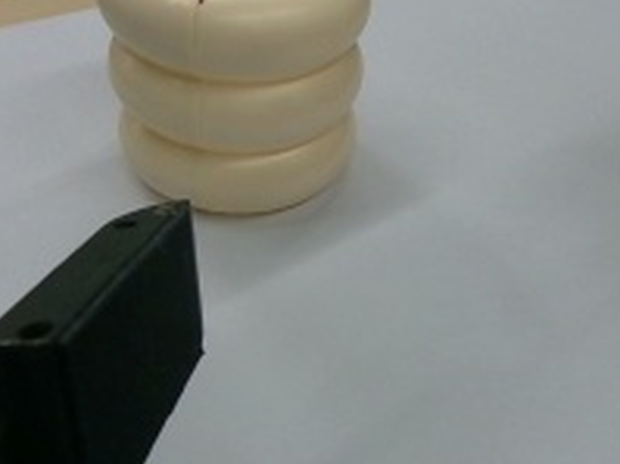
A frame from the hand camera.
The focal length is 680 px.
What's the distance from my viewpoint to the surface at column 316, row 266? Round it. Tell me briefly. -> 27 centimeters or so.
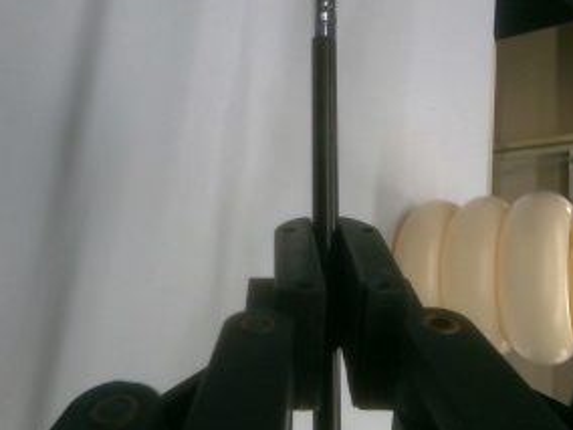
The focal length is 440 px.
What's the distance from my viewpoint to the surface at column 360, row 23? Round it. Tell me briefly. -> 27 centimeters or so.
